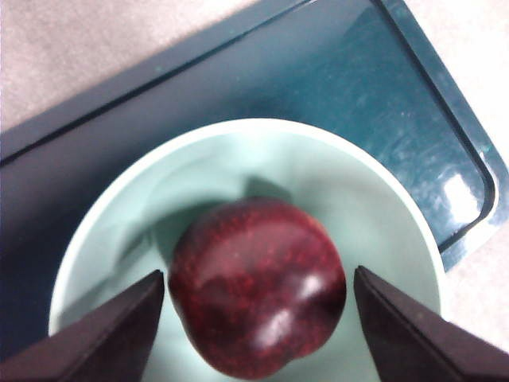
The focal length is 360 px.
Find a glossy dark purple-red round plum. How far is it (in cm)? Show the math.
Pixel: (258, 287)
Opposite edges: (183, 324), (333, 244)
Size in the image = sqrt((333 - 183)**2 + (324 - 244)**2) = 170 px
Physical size ~ 5.4 cm
Distance = focal length * physical size / size in the image = 360 * 5.4 / 170 = 11.4 cm
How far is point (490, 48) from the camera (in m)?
0.208
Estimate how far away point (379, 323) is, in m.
0.100
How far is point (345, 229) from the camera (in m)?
0.148
